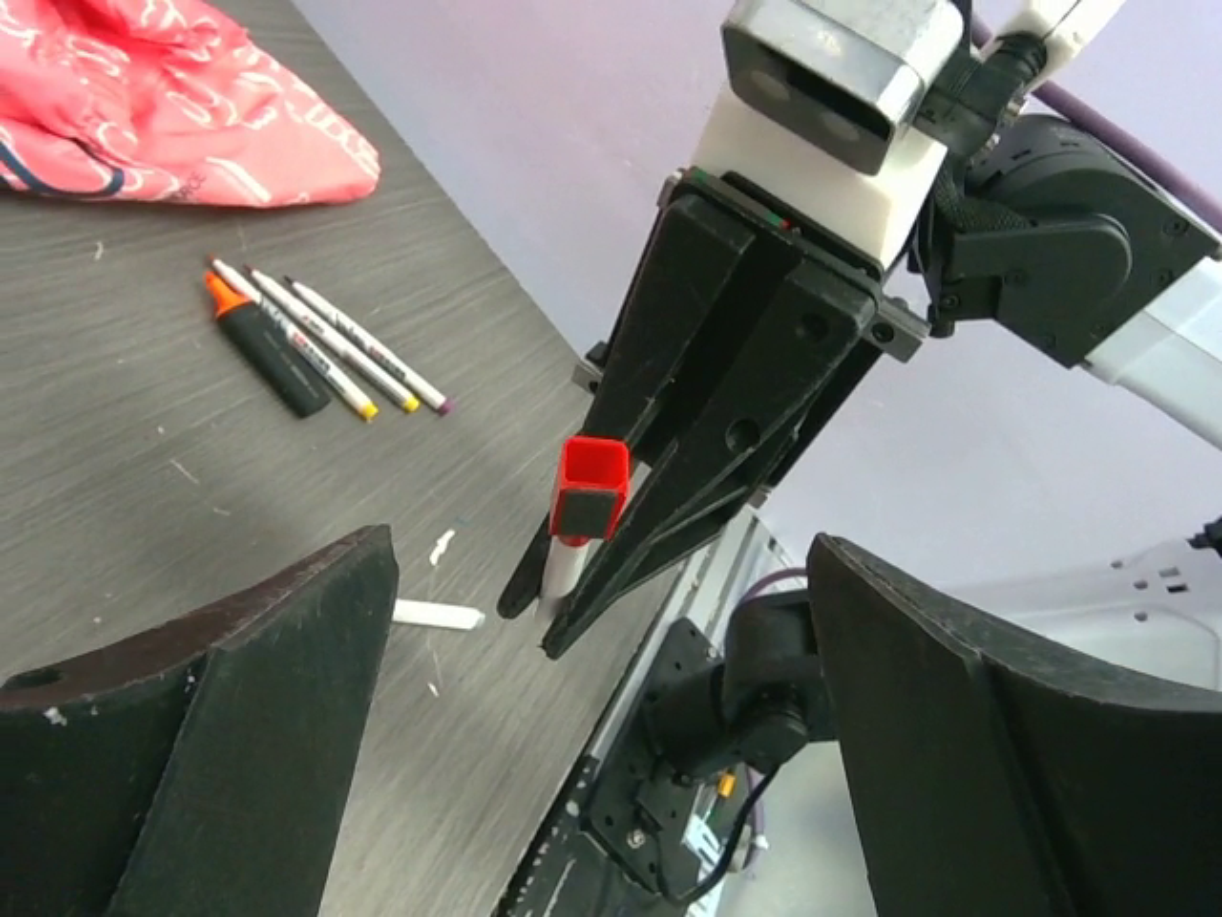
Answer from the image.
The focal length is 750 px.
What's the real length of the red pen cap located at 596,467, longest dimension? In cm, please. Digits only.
2.4
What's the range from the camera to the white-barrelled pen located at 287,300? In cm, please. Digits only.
46.4
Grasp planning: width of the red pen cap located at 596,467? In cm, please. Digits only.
1.6
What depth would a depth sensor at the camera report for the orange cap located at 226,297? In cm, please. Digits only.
42.9
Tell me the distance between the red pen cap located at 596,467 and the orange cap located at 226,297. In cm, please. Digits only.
35.9
